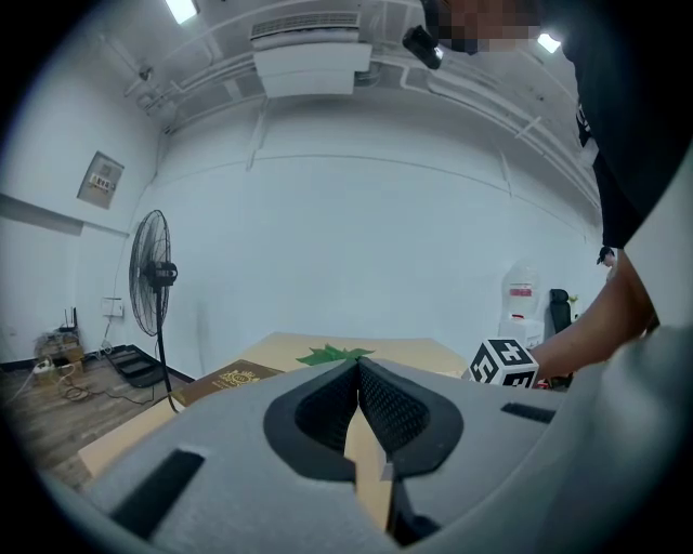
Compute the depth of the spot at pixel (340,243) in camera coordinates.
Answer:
1.101 metres.
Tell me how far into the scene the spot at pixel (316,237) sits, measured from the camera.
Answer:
1.097 metres.
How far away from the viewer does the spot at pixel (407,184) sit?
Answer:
1.151 metres.
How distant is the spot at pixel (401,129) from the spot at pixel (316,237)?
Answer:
1.336 metres.
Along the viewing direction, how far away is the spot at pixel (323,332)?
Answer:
1.064 metres.
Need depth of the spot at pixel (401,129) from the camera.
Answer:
1.199 metres.
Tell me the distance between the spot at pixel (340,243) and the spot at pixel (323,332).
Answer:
0.615 metres.
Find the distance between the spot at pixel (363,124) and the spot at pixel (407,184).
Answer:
0.753 metres.
